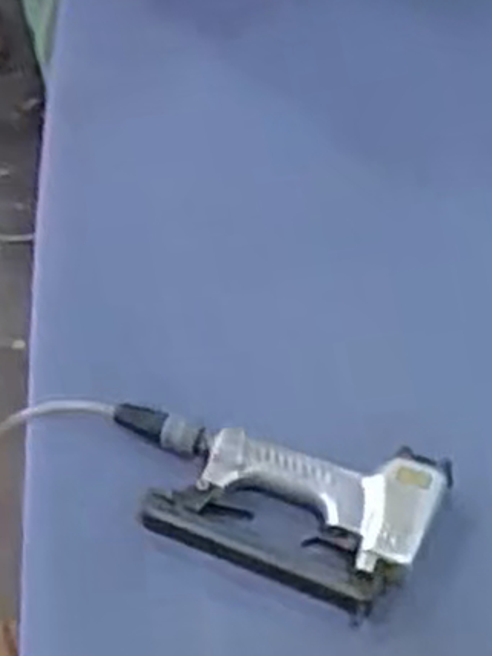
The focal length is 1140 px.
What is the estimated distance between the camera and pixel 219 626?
815 mm

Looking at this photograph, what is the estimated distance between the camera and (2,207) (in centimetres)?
224.4

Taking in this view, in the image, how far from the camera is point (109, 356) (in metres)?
1.45

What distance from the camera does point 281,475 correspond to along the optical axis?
84.6cm

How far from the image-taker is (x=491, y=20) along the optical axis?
134.5 cm

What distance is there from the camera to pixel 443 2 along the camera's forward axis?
135.7 cm

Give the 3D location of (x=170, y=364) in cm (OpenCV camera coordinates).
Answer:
(-9.6, 4.7, 145.2)

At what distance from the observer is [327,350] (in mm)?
1408

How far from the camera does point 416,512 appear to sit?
0.81m

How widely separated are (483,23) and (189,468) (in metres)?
0.72

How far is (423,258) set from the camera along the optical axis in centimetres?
133.2

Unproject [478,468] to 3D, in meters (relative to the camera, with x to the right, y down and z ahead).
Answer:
(0.269, 0.164, 1.329)

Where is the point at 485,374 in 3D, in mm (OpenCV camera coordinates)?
(274, 56, 1332)
